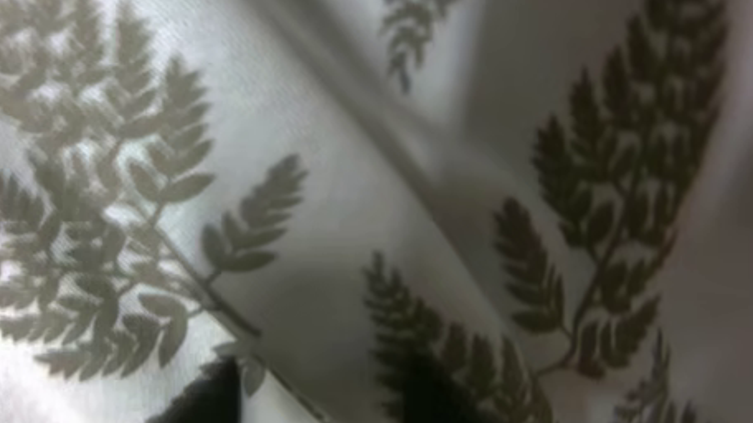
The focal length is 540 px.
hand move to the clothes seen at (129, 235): 3.2 centimeters left, 2.8 centimeters up, 0.7 centimeters forward
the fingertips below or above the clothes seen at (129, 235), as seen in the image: below
